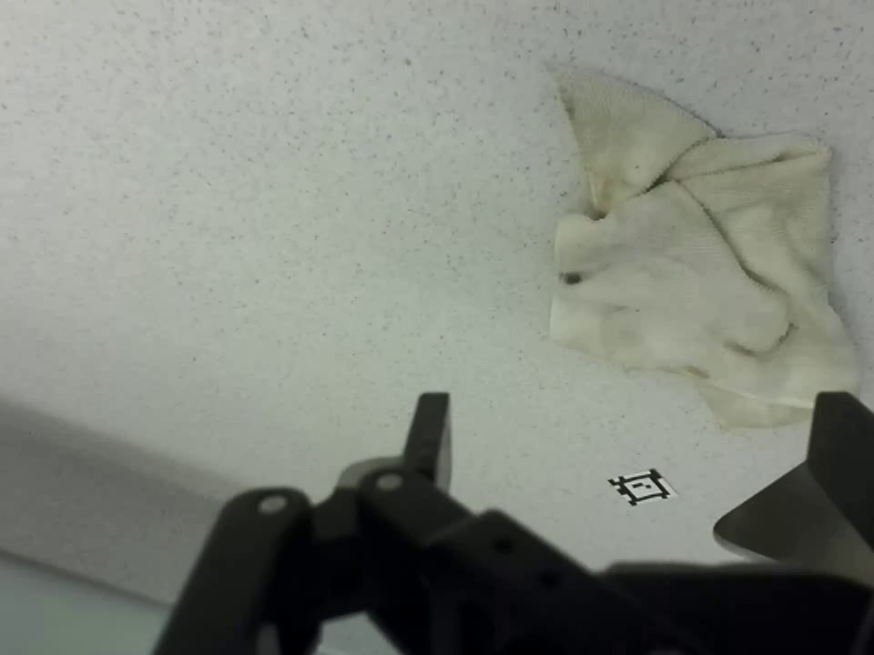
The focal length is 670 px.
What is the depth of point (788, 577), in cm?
9.5
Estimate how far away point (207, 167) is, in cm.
37.4
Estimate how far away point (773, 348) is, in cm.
40.4
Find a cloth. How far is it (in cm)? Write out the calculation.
Pixel: (685, 283)
Opposite edges: (553, 246), (832, 251)
Size in pixels = sqrt((832 - 553)**2 + (251 - 246)**2) = 279 px
Physical size ~ 14.7 cm
Distance = focal length * physical size / size in pixels = 670 * 14.7 / 279 = 35.3 cm
